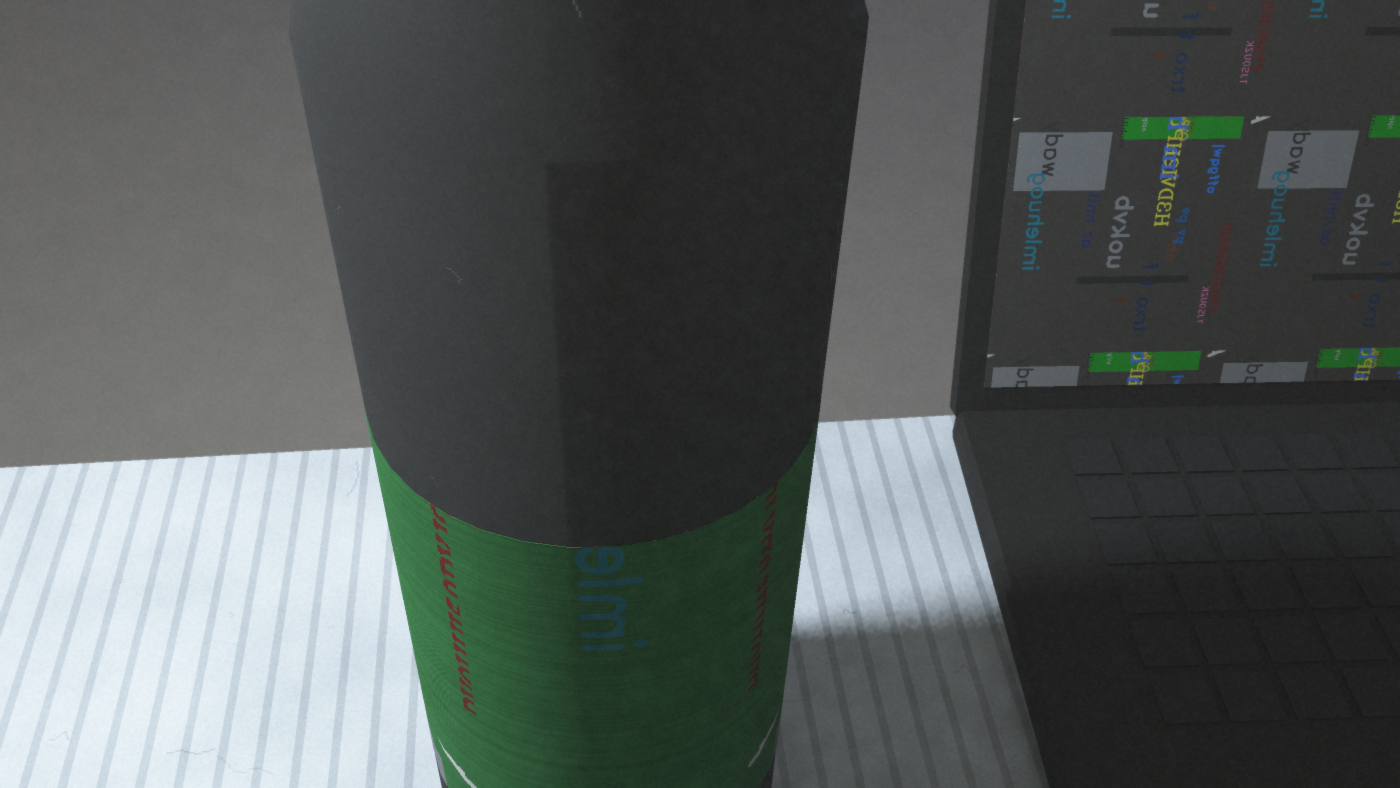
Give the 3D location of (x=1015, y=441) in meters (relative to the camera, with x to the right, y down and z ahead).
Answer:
(0.107, 0.016, 0.447)

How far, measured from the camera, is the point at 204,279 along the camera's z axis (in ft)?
5.474

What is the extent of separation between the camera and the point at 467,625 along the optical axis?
25.0 cm

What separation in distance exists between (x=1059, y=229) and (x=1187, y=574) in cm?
11.7

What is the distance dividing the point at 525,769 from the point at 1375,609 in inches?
10.65

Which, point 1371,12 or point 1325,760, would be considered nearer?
point 1325,760

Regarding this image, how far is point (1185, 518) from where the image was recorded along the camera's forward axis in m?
0.424

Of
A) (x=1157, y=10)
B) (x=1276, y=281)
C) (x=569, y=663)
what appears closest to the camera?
(x=569, y=663)

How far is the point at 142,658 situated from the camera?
38.9 cm

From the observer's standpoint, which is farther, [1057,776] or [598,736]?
[1057,776]

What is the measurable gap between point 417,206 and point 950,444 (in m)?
0.311

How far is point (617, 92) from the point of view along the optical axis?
16.9cm

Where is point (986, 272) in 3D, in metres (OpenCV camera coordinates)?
(0.095, -0.040, 0.436)

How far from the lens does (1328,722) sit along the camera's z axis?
0.370 m

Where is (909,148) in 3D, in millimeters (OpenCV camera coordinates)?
(308, -361, 1936)

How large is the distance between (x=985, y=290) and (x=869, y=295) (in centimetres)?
125.5

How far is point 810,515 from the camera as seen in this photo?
0.437m

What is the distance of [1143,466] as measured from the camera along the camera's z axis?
1.439 ft

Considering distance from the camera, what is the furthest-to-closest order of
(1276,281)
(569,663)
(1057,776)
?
(1276,281) > (1057,776) > (569,663)

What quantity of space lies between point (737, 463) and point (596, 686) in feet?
0.196

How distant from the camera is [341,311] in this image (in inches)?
64.21

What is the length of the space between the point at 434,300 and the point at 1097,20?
0.282 meters

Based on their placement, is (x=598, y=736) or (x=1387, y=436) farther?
(x=1387, y=436)
